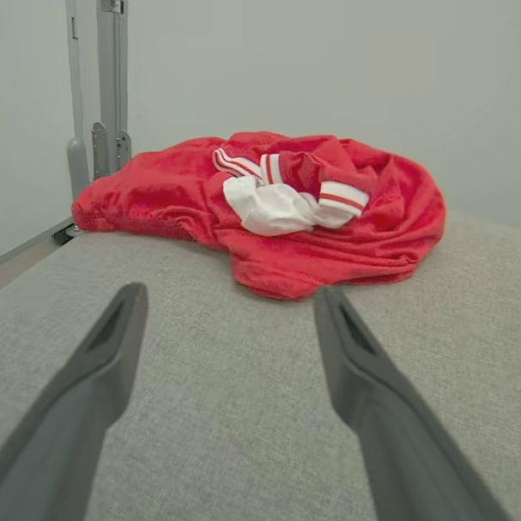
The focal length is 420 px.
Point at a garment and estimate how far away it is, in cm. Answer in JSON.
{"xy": [393, 214], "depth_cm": 32.1}
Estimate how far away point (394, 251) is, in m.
0.315
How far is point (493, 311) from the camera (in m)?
0.305
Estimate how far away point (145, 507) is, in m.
0.189
